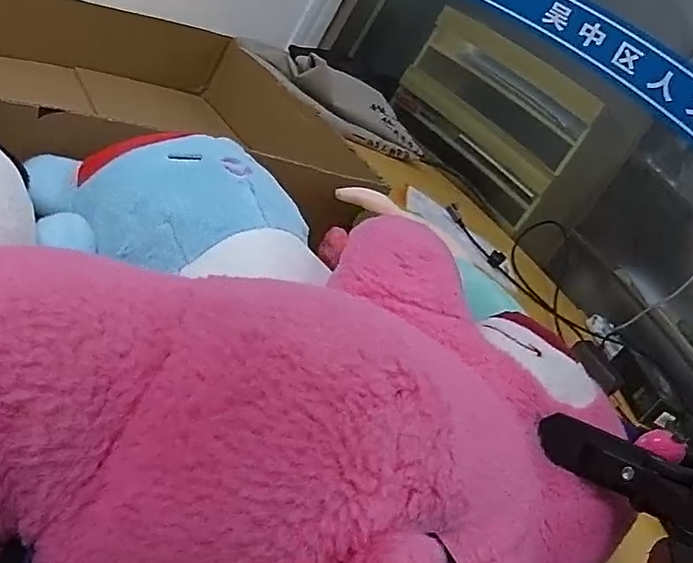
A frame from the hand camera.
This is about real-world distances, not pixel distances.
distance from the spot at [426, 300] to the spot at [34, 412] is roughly 14.1 centimeters
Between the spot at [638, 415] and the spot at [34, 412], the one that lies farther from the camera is the spot at [638, 415].
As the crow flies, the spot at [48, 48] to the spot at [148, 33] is 11.0 centimeters.
